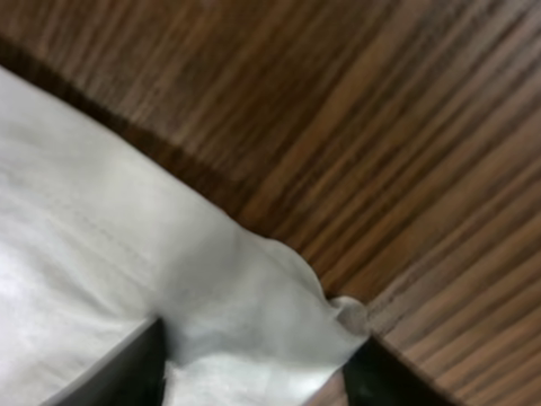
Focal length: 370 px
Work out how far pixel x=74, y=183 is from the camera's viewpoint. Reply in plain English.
In camera coordinates, pixel x=74, y=183 has a depth of 7.6 cm.
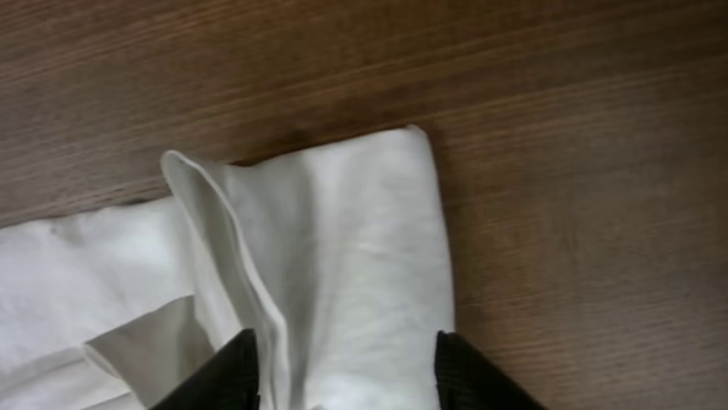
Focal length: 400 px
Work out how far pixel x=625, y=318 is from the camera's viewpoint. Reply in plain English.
In camera coordinates, pixel x=625, y=318 has a depth of 18.7 cm.
